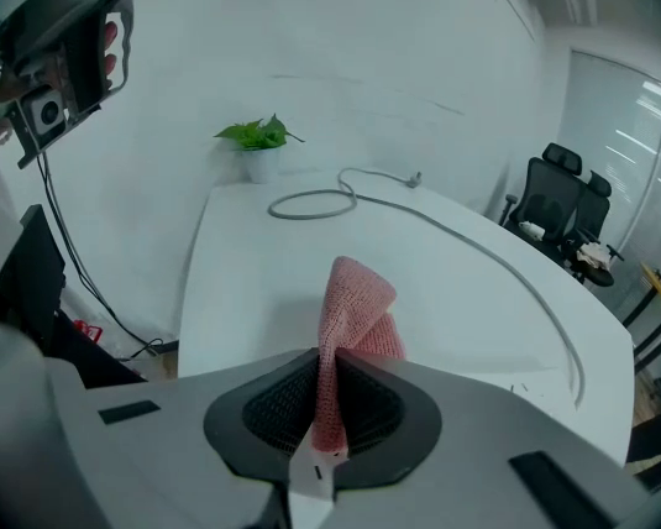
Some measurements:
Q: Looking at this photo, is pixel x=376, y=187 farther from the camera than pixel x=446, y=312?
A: yes
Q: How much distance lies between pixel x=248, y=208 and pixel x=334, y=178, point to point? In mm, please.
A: 289
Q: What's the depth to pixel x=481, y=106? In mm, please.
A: 709
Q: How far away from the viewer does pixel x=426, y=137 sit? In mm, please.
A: 725
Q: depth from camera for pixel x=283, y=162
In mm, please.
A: 564
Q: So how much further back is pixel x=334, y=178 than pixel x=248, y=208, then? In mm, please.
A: 169
